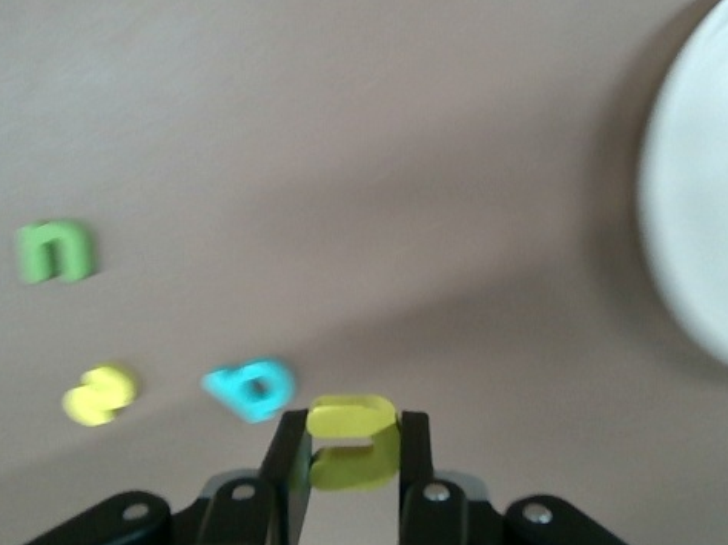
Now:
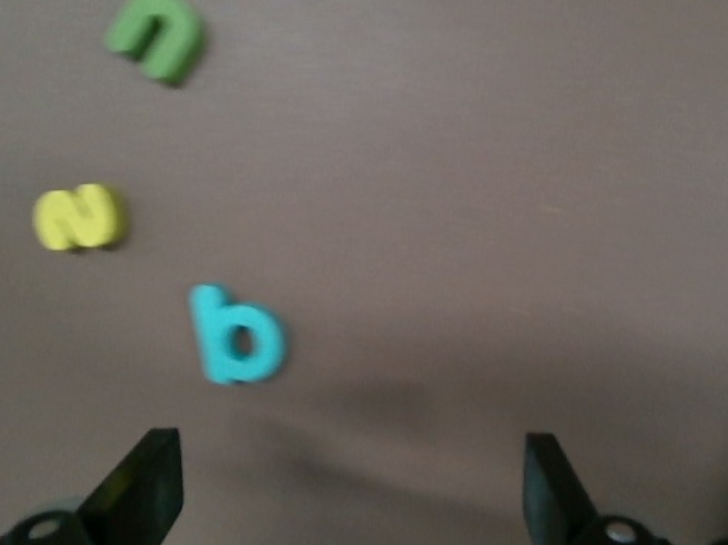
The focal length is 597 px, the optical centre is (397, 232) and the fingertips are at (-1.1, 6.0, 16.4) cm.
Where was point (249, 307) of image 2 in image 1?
[246, 366]
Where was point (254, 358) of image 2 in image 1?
[273, 391]
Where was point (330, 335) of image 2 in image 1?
[309, 343]
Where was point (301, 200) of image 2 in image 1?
[229, 280]
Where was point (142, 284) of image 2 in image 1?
[171, 401]
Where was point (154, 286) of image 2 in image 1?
[179, 396]
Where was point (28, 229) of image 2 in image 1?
[73, 424]
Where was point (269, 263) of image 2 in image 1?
[238, 331]
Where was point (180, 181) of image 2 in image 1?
[144, 325]
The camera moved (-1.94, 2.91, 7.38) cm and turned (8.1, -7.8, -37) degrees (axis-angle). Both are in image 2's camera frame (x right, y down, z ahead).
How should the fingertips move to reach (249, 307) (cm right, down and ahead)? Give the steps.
In image 1: (246, 366)
Lens distortion: small
With the camera's turn undone = (246, 366) rotated by (-8.1, 7.8, 37) degrees = (246, 352)
Shift in y = 352 − 307 = 45 px
Pixels from centre = 352 − 232 = 120 px
Depth = (focal length × move down − pixels from centre × move ahead) ÷ shift = (597 × 2.91 − 120 × 7.38) ÷ 45 = (1737.27 − 885.6) ÷ 45 = 851.67 ÷ 45 = 18.9 cm
Right of the camera = (x − centre x) × depth ÷ focal length = (249 − 397) × 18.9 ÷ 597 = -4.7 cm
Down from the camera = (y − centre y) × depth ÷ focal length = (307 − 232) × 18.9 ÷ 597 = 2.4 cm
From the fingertips = (right, down, depth) − fingertips = (-4.7, 2.4, 18.9) − (-1.1, 6.0, 16.4) = (-3.6, -3.6, 2.5) cm
Is that point where the fingertips would close? no
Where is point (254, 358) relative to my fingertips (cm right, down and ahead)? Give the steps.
In image 1: (273, 391)
Lens distortion: small
With the camera's turn undone = (273, 391) rotated by (-8.1, 7.8, 37) degrees = (250, 389)
Shift in y = 389 − 358 = 31 px
Pixels from centre = 389 − 232 = 157 px
Depth = (focal length × move down − pixels from centre × move ahead) ÷ shift = (597 × 2.91 − 157 × 7.38) ÷ 31 = (1737.27 − 1158.66) ÷ 31 = 578.61 ÷ 31 = 18.7 cm
Right of the camera = (x − centre x) × depth ÷ focal length = (254 − 397) × 18.7 ÷ 597 = -4.5 cm
Down from the camera = (y − centre y) × depth ÷ focal length = (358 − 232) × 18.7 ÷ 597 = 3.9 cm
From the fingertips = (right, down, depth) − fingertips = (-4.5, 3.9, 18.7) − (-1.1, 6.0, 16.4) = (-3.4, -2.1, 2.3) cm
Is that point where the fingertips would close? no
